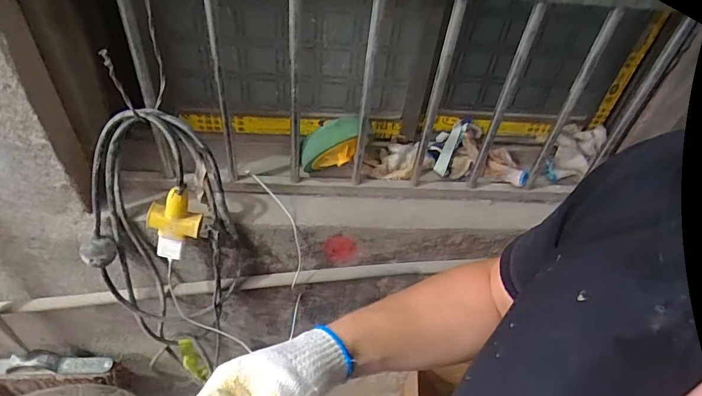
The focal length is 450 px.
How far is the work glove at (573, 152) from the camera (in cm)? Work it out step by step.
Endpoints: (576, 124), (561, 179)
True size ≈ 12.2 cm
Size in pixels = √((576 − 561)² + (179 − 124)²) = 57 px
Depth = focal length × true size / size in pixels = 450 × 12.2 / 57 = 96.3 cm
